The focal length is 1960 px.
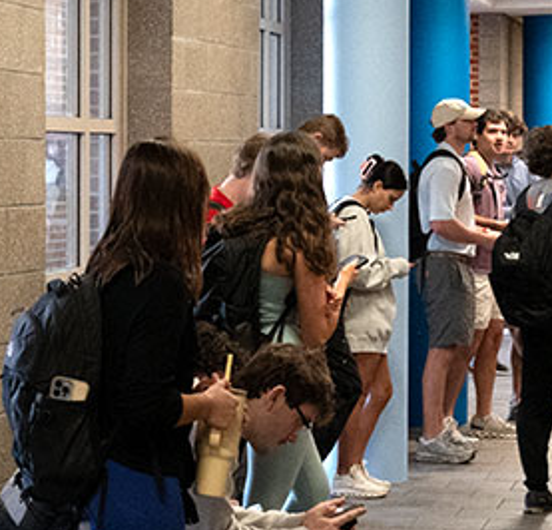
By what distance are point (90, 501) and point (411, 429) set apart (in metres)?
6.98

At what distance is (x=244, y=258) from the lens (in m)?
5.83

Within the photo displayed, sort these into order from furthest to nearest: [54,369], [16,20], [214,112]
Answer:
[214,112], [16,20], [54,369]

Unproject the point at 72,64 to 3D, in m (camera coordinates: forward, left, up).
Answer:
(7.08, 0.74, 0.73)

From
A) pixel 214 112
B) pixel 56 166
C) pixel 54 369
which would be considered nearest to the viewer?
pixel 54 369

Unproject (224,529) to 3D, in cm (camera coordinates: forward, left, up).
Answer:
(441, 12, -59)

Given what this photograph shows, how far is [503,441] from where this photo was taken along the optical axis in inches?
420

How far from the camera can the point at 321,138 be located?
7.73m

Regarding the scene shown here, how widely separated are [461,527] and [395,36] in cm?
255

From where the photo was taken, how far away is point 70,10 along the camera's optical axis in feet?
23.1

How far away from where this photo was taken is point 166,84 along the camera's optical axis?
751 centimetres

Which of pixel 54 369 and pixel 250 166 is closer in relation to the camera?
pixel 54 369

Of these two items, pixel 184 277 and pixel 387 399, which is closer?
pixel 184 277

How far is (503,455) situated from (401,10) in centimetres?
234

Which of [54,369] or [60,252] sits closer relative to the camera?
[54,369]

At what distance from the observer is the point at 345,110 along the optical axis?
31.0 feet

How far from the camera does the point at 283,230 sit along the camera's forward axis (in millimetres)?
5835

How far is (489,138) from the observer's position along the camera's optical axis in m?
10.3

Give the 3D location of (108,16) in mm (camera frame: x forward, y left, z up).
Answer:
(7413, 634, 942)

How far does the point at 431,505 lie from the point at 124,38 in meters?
2.57

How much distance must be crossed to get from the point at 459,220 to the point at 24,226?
4.02 m

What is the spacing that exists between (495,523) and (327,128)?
183 centimetres

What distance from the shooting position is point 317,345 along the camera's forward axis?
6022 millimetres
